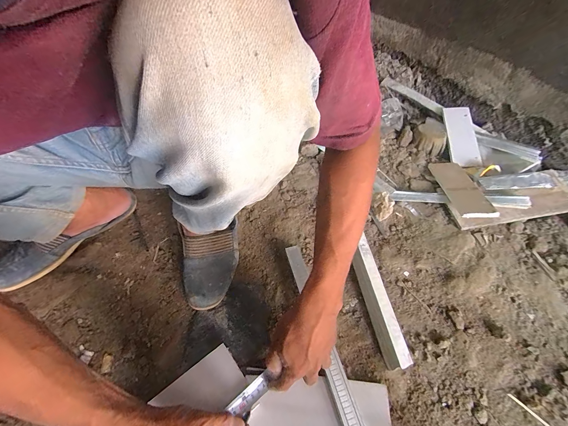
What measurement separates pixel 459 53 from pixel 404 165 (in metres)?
0.41

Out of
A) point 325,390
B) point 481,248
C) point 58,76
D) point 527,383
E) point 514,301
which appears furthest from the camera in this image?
point 481,248

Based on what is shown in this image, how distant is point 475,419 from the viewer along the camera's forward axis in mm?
407

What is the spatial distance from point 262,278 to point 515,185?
672 mm

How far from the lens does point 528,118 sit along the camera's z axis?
2.489 feet

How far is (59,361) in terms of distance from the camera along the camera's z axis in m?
0.25

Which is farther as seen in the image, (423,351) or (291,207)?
(291,207)

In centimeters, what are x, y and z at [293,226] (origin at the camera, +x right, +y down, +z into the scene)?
(2.1, 2.9, 56.8)

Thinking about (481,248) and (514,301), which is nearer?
(514,301)

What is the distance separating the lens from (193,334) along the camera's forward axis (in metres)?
0.44

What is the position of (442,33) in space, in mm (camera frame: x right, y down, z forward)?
(488, -554, 798)

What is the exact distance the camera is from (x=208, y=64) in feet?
0.39

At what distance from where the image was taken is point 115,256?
51.0 centimetres

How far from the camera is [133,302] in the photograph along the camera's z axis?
0.47 m

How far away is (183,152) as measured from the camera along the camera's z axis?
15.3cm

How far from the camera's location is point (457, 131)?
0.79m

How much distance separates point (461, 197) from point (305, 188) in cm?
36.7

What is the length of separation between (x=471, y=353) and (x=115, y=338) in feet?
2.01

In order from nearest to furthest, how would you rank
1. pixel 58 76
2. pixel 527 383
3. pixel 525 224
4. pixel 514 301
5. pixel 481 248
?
pixel 58 76 → pixel 527 383 → pixel 514 301 → pixel 481 248 → pixel 525 224

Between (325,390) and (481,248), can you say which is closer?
(325,390)

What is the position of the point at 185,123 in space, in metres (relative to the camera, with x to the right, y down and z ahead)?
(-0.052, -0.047, 0.135)

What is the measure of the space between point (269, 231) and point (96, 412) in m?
0.38

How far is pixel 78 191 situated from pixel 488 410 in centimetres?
76.7
